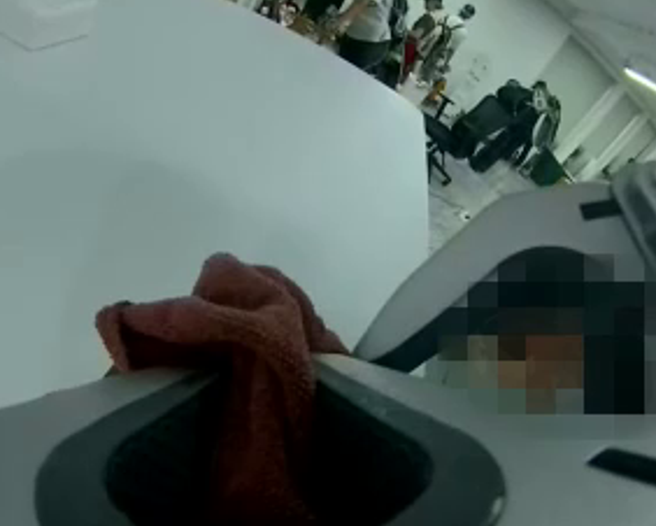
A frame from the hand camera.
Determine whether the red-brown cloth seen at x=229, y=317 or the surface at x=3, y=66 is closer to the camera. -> the red-brown cloth seen at x=229, y=317
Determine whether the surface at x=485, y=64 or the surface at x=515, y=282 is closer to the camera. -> the surface at x=515, y=282
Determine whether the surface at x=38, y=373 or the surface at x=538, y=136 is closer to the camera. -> the surface at x=38, y=373
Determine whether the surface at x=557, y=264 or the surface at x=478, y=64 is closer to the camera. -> the surface at x=557, y=264
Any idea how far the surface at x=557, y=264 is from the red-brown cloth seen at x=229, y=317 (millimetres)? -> 103 millimeters
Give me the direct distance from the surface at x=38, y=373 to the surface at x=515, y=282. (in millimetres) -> 214 millimeters
